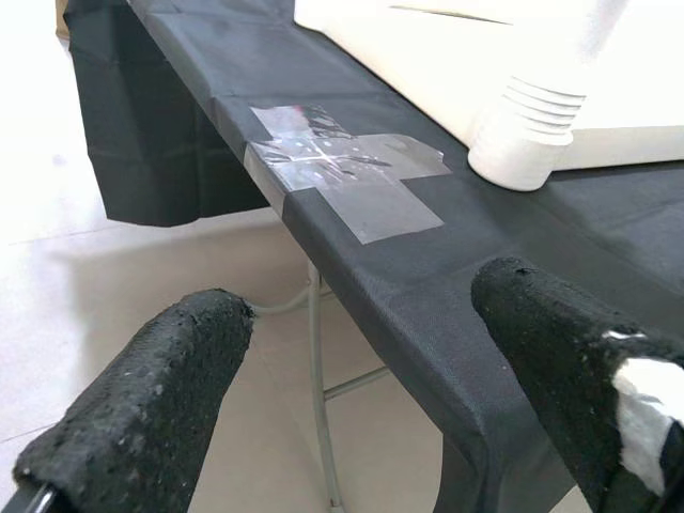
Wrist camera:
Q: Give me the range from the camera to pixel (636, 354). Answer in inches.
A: 2.4 in
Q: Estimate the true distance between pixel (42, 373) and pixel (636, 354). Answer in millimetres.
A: 1009 mm
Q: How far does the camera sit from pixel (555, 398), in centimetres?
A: 7.4 cm
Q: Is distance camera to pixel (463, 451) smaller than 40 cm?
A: Yes
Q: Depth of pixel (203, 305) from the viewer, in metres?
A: 0.086 m
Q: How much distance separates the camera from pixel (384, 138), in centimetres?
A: 30.6 cm
